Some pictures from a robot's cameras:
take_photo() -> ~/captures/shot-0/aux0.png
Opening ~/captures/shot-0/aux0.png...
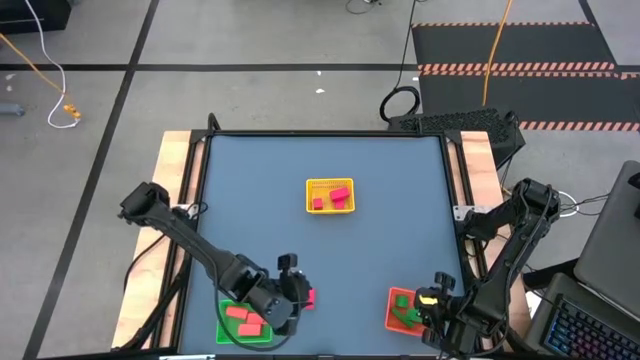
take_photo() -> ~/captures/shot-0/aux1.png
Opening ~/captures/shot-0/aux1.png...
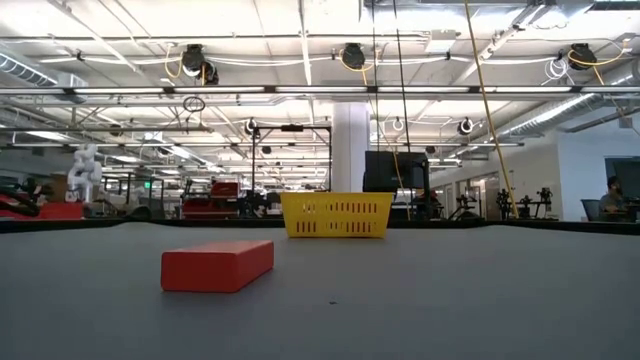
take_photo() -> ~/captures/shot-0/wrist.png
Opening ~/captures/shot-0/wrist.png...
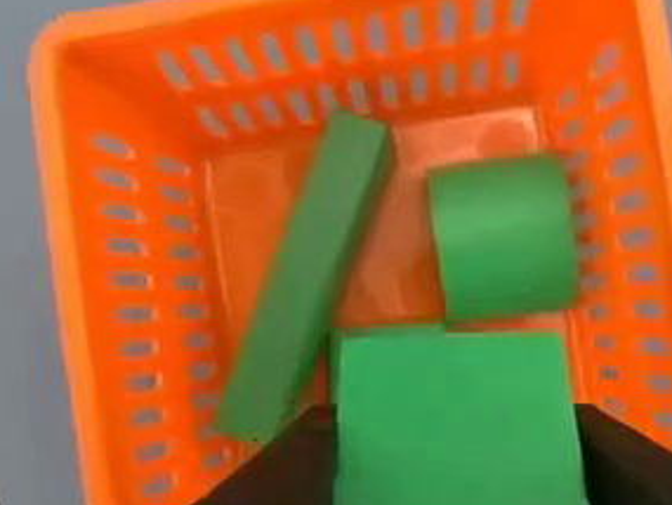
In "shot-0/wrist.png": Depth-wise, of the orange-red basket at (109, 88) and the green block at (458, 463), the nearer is the green block.
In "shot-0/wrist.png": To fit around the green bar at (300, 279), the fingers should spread 0.018 meters.
